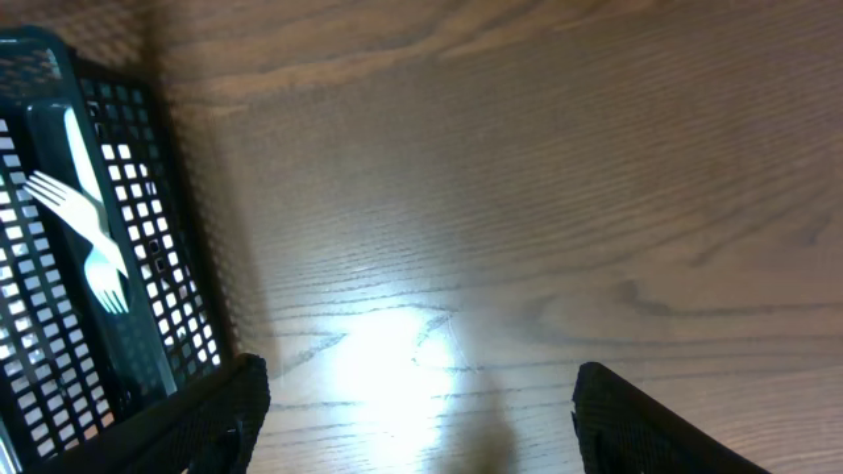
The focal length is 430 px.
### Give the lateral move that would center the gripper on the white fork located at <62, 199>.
259 millimetres to the left

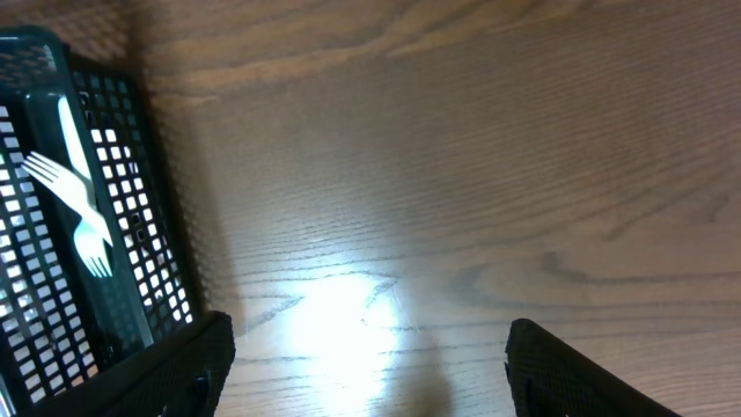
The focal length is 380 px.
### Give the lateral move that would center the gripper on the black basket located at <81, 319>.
257 millimetres to the left

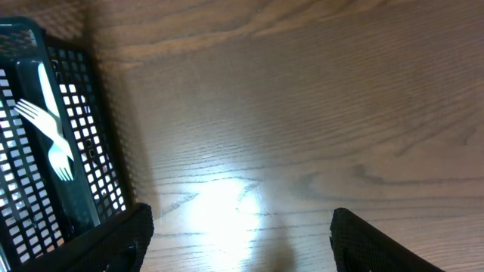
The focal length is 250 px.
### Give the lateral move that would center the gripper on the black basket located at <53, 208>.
257 millimetres to the left

